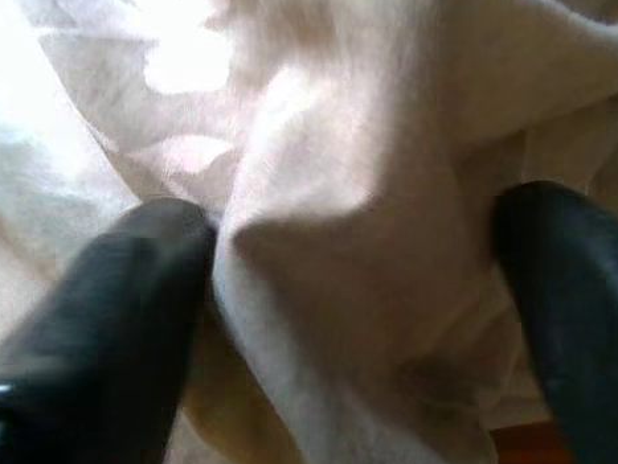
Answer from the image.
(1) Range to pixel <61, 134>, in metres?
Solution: 0.10 m.
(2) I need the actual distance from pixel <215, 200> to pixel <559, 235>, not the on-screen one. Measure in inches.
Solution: 2 in.
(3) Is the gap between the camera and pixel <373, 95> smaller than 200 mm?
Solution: Yes.
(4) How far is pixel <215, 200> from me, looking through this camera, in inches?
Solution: 4 in.
